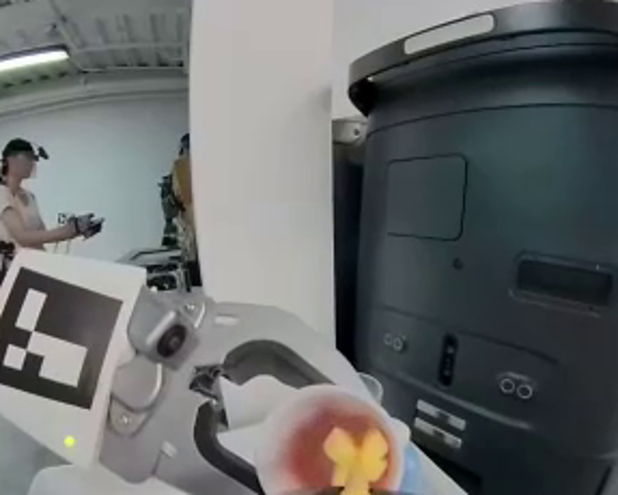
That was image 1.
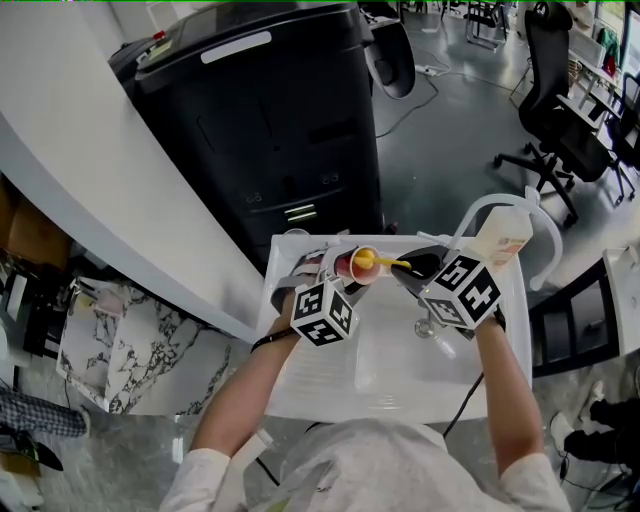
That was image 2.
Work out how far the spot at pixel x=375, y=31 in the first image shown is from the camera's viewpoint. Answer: About 133.3 centimetres
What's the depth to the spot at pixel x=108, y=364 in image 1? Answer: About 12.6 centimetres
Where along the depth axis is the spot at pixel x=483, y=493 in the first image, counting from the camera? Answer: About 38.8 centimetres
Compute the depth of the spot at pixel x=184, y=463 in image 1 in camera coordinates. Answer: About 13.7 centimetres
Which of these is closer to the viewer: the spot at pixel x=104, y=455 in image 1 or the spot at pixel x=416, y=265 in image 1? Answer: The spot at pixel x=104, y=455 in image 1
